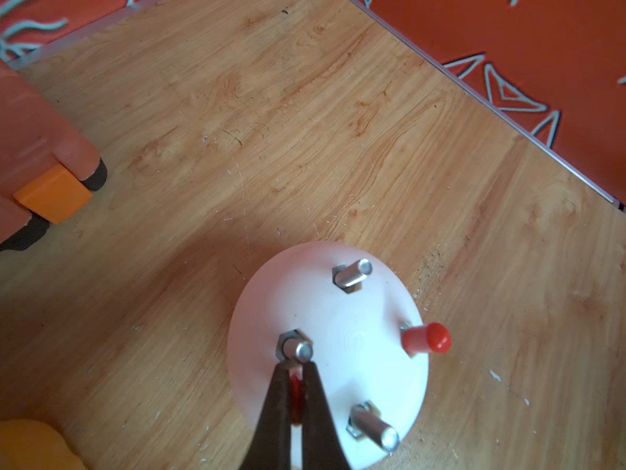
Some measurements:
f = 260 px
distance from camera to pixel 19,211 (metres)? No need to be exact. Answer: It's about 0.17 m away.
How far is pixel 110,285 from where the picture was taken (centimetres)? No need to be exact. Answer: I'd say 20 cm.
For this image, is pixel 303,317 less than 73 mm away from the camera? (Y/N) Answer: N
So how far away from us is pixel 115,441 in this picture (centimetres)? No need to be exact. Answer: It's roughly 17 cm from the lens.
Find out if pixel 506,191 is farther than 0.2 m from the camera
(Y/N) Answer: Y
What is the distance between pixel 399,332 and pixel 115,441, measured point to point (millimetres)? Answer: 201 mm or so.
